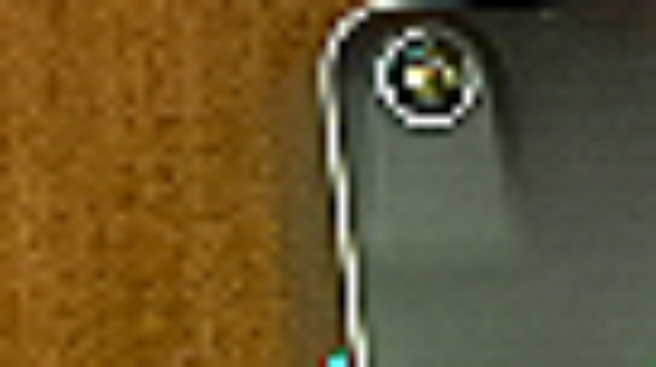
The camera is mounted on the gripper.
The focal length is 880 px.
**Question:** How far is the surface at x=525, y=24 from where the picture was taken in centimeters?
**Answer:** 50.9 centimetres.

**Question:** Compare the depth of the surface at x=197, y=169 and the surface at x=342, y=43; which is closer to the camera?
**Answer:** The nearer one is the surface at x=342, y=43.

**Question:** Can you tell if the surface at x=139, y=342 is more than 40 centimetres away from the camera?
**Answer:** Yes

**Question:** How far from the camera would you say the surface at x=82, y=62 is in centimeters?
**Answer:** I'd say 78.8 centimetres.

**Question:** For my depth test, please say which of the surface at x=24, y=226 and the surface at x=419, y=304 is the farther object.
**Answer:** The surface at x=24, y=226 is further away.

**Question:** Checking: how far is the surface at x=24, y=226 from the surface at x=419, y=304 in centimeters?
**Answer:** It comes to 41.7 centimetres.

